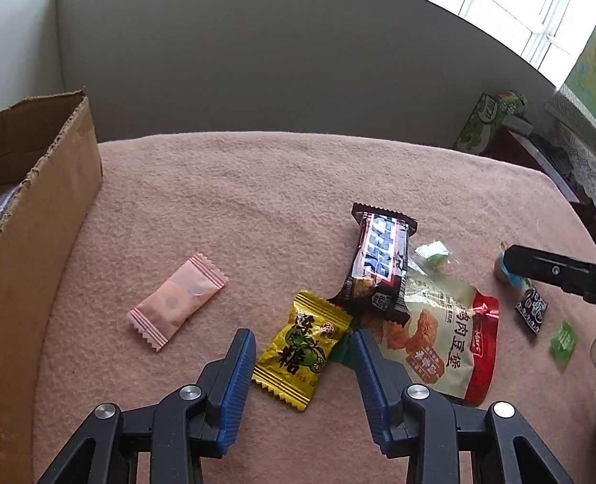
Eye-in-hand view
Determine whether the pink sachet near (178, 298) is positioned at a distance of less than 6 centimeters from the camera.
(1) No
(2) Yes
1
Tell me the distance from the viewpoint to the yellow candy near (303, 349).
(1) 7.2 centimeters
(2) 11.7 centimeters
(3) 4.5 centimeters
2
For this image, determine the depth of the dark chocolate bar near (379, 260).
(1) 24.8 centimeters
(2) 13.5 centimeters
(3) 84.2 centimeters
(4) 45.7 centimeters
2
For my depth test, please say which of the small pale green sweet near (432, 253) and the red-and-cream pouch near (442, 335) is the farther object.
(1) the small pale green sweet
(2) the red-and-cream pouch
1
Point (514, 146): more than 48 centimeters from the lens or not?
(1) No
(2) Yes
2
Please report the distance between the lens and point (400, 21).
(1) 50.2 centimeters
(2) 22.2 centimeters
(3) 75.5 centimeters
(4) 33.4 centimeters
1
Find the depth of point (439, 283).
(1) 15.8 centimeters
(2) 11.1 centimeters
1
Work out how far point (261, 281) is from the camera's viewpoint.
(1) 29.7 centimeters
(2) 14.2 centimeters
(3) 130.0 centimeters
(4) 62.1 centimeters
2
